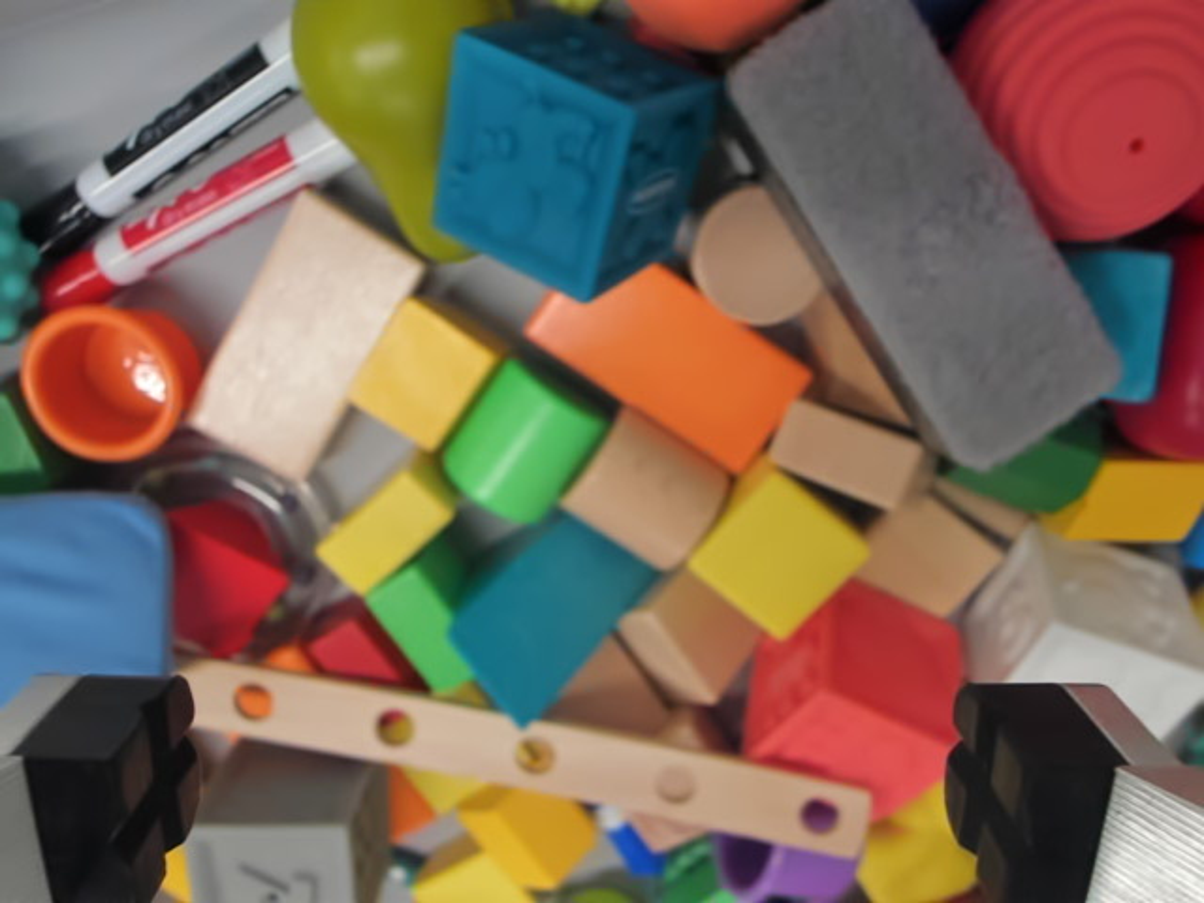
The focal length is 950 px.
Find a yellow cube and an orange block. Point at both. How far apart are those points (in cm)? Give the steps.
Yellow cube: at (779, 550), depth ≈ 31.9 cm
Orange block: at (653, 343), depth ≈ 31.9 cm
Difference in the image plane ≈ 8.1 cm
Depth difference = 31.9 - 31.9 = 0.0 cm
Distance = √(difference in the image plane² + depth difference²) = √(8.1² + 0.0²) = 8.1 cm
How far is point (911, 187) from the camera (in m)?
0.25
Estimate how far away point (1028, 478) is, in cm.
30.7
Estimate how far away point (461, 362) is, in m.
0.31
